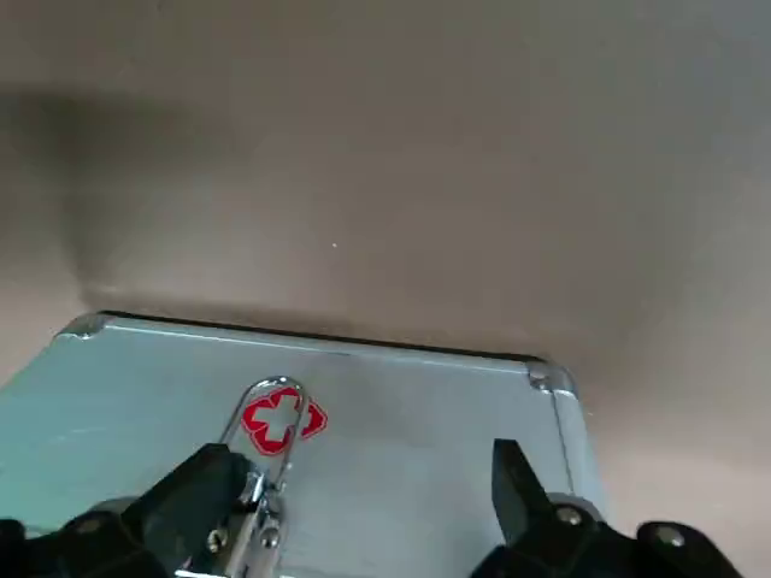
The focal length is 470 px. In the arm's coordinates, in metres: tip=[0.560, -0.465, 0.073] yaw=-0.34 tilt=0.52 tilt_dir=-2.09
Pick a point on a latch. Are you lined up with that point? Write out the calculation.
Latch: pixel (260, 493)
Where the gripper would land: (387, 314)
Error right in the picture ≈ -0.029 m
Error up in the picture ≈ -0.002 m
Picture right, in the arm's axes = (cos(yaw), sin(yaw)) = (cos(-0.34), sin(-0.34)) = (0.943, -0.333)
Picture up, in the arm's axes = (-sin(yaw), cos(yaw)) = (0.333, 0.943)
Move = error right * picture right + error up * picture up = -0.029 * (0.943, -0.333) + (-0.002) * (0.333, 0.943) = (-0.028, 0.008) m
Target = tip + move = (0.560, -0.465) + (-0.028, 0.008) = (0.532, -0.457) m
Length of the move = sqrt((-0.028)^2 + 0.008^2) = 0.029 m
Lined up (within 0.02 m)? 0.029 >= 0.02, so no
